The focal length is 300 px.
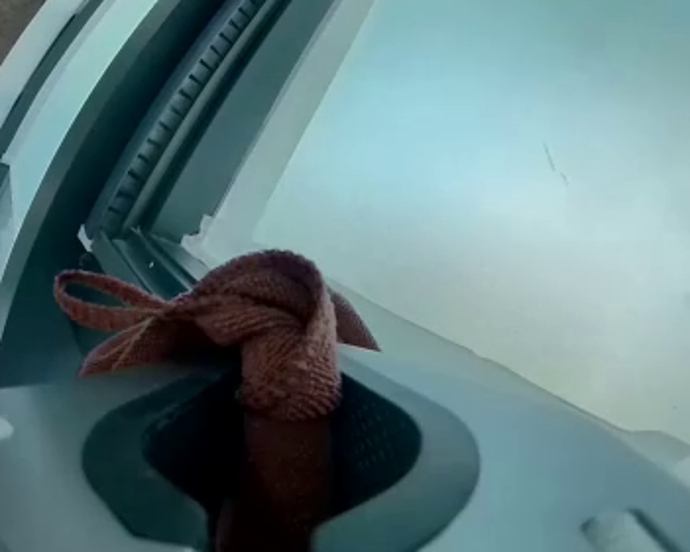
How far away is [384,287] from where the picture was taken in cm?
18.3

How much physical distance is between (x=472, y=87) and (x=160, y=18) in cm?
25.6

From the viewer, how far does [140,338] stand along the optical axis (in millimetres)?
85

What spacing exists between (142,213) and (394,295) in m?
0.189

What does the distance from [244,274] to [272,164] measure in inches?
6.78

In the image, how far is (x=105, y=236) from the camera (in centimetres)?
16.6

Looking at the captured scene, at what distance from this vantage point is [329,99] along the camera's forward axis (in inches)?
8.58

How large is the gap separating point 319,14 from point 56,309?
374mm

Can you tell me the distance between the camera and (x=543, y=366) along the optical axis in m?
0.147

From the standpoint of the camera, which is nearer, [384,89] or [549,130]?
[549,130]

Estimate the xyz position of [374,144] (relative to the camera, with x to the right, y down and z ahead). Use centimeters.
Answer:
(2.3, -9.2, 19.8)

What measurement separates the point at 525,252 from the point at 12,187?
1.628m

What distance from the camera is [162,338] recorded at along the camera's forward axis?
87mm

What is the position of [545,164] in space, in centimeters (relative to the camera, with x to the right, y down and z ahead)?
(12.2, -5.9, 15.7)

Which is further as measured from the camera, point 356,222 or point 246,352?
point 356,222

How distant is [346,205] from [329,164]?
38 mm

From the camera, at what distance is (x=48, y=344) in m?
0.194

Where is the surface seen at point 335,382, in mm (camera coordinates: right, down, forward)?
(-2, 28, 80)

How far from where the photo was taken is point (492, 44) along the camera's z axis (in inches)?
6.83

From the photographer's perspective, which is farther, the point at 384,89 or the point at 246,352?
the point at 384,89

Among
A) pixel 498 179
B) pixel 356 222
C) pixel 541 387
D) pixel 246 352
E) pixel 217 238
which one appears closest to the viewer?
pixel 246 352

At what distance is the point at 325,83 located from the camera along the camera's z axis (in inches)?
8.70

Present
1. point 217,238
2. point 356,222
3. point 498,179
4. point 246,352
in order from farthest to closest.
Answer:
point 217,238 > point 356,222 > point 498,179 > point 246,352
